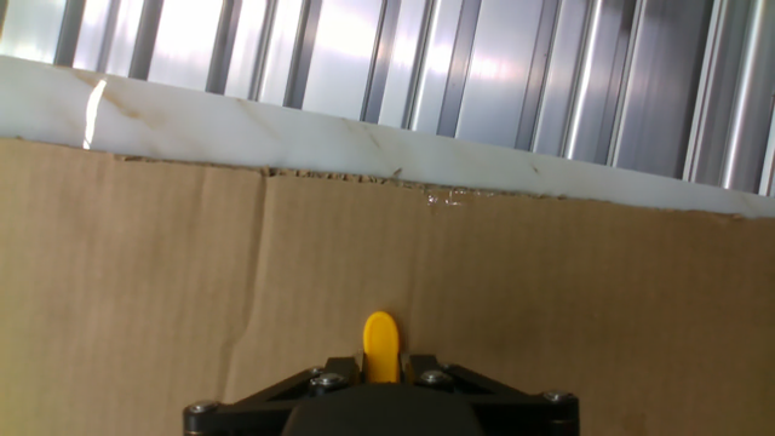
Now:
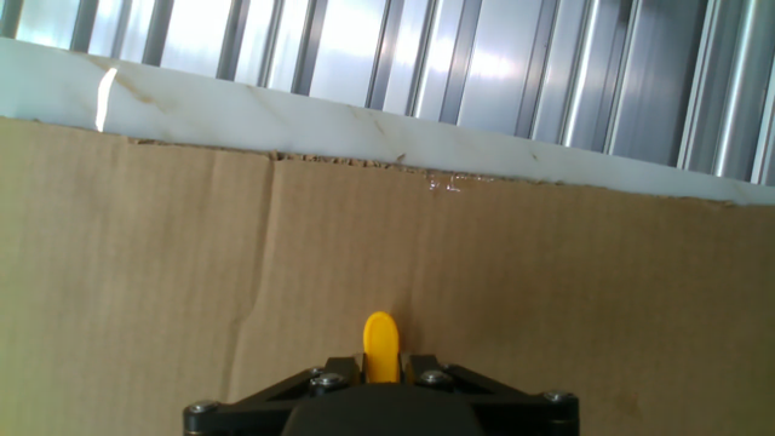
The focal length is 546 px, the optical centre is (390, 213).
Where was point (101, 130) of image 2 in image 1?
[87, 147]
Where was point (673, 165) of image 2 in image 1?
[680, 175]
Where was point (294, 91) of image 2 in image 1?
[288, 99]
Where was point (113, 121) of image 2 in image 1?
[99, 138]
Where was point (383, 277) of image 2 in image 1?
[380, 297]
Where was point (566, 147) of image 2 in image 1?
[568, 159]
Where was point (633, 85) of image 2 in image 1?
[638, 92]
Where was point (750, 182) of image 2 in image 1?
[758, 193]
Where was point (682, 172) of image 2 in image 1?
[688, 184]
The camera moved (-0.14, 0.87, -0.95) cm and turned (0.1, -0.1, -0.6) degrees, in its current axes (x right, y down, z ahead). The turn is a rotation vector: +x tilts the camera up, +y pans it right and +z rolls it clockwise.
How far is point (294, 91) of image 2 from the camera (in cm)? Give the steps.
Same point in image 1: (288, 99)
Lens distortion: small
With the camera's turn undone = (288, 99) rotated by (-0.1, 0.1, 0.6) degrees = (290, 99)
Disparity in y = 99 - 91 = 8 px, too small to triangulate
Estimated depth ≈ 28.7 cm
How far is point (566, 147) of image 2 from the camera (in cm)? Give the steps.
Same point in image 1: (568, 159)
Lens distortion: small
With the camera's turn undone = (568, 159) rotated by (-0.1, 0.1, 0.6) degrees = (570, 162)
Disparity in y = 162 - 147 = 15 px
Pixels from centre = 162 - 213 = -51 px
Depth = (focal length × move down - pixels from centre × move ahead) / disparity = (546 × 0.87 - (-51) × (-0.95)) / 15 = (475.02 - 48.45) / 15 = 426.57 / 15 = 28.4 cm
